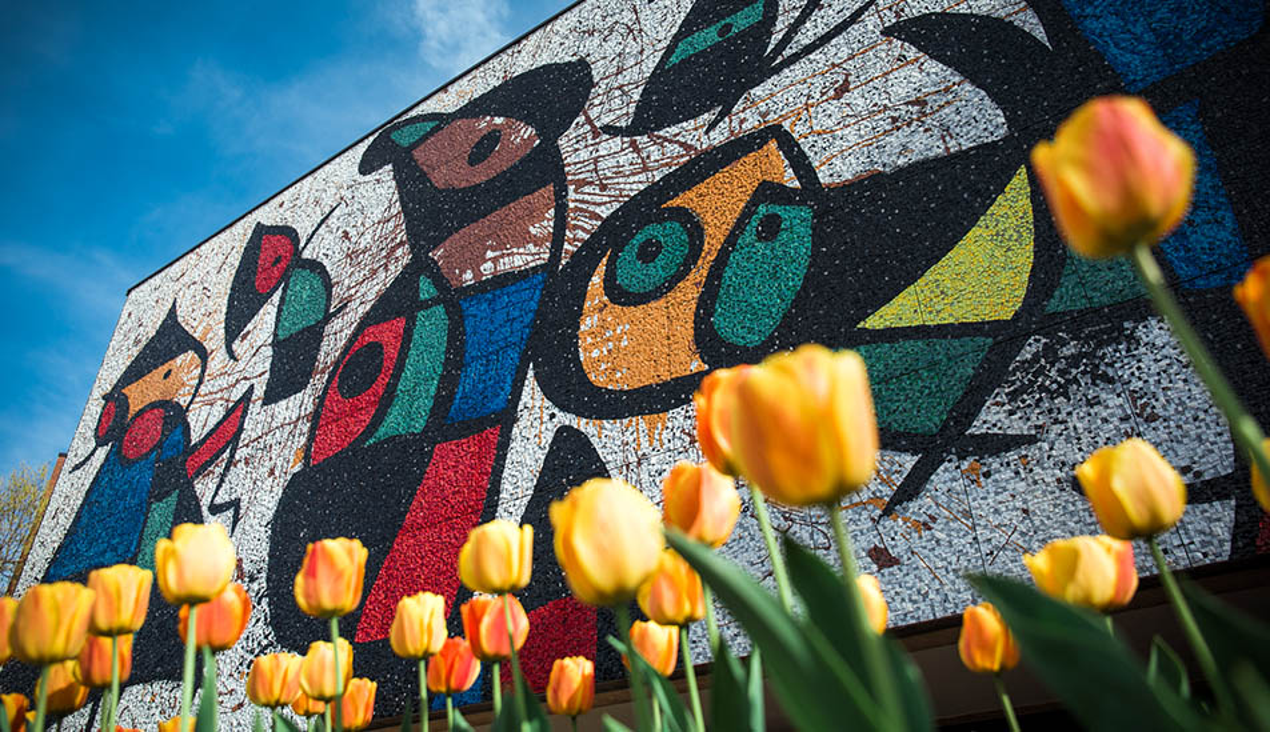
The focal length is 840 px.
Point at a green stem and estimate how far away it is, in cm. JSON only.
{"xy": [862, 612], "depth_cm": 32.1}
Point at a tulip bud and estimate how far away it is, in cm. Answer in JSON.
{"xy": [1114, 176], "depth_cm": 35.7}
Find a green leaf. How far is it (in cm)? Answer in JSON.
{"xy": [1085, 660], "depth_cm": 33.7}
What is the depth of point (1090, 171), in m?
0.36
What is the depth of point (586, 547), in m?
0.46
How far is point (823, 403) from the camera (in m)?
0.33
